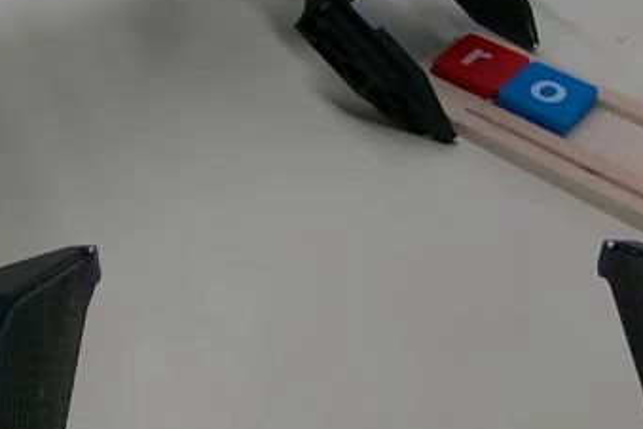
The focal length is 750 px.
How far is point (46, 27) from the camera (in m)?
0.37
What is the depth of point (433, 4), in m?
0.37
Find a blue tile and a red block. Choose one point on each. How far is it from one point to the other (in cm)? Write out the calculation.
Blue tile: pixel (554, 99), depth ≈ 29.9 cm
Red block: pixel (473, 65), depth ≈ 31.7 cm
Difference in the image plane ≈ 3.3 cm
Depth difference = 31.7 - 29.9 = 1.8 cm
Straight-line distance = sqrt(difference in the image plane^2 + depth difference^2) = sqrt(3.3^2 + 1.8^2) = 3.8 cm
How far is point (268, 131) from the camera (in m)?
0.31
